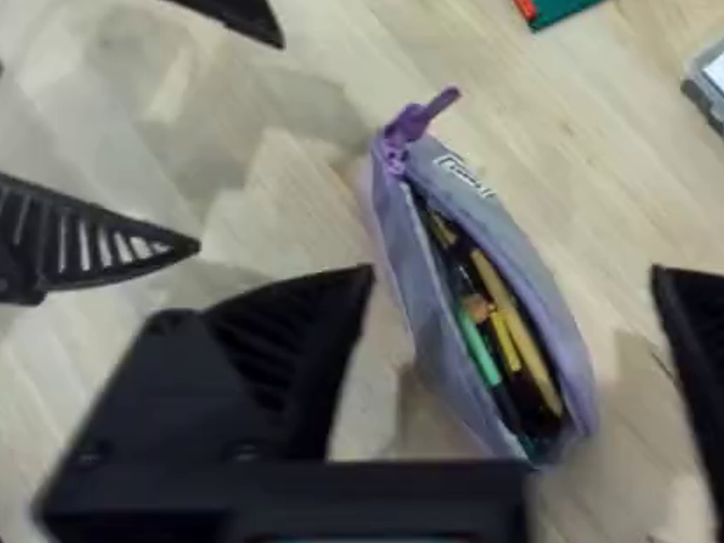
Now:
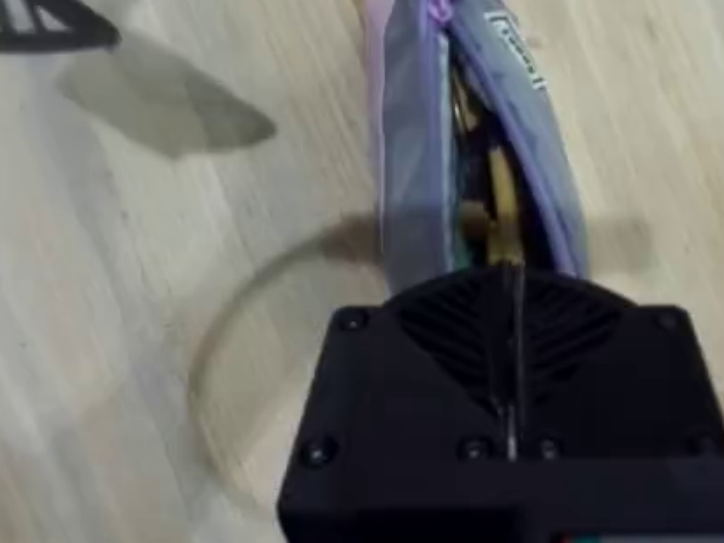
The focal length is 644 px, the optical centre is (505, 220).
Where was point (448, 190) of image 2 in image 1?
[443, 285]
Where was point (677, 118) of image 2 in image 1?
[611, 184]
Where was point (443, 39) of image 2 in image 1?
[404, 185]
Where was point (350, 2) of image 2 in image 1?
[345, 188]
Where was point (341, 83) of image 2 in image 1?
[355, 246]
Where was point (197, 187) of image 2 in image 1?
hidden
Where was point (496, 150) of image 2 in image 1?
[474, 251]
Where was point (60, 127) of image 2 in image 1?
hidden
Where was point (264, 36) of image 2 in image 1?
[292, 232]
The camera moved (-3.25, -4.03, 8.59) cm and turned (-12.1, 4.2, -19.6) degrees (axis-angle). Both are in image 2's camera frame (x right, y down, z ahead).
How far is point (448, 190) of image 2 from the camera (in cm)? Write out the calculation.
In image 1: (443, 285)
Lens distortion: small
Corrected for the turn = (443, 285) rotated by (12.1, -4.2, 19.6) degrees = (400, 118)
Parallax in y = 118 − 190 = -72 px
Pixels from centre = 118 − 220 = -102 px
Depth = (focal length × move down − pixels from centre × move ahead) / parallax = (644 × (-4.03) − (-102) × 8.59) / (-72) = (-2595.32 − (-876.18)) / (-72) = -1719.14 / (-72) = 23.9 cm
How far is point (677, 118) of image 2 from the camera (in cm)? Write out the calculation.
In image 1: (611, 184)
Lens distortion: small
Corrected for the turn = (611, 184) rotated by (12.1, -4.2, 19.6) degrees = (596, 79)
Parallax in x = 596 − 677 = -81 px
Pixels from centre = 596 − 505 = 91 px
Depth = (focal length × move right − pixels from centre × move ahead) / parallax = (644 × (-3.25) − 91 × 8.59) / (-81) = (-2093 − 781.69) / (-81) = -2874.69 / (-81) = 35.5 cm
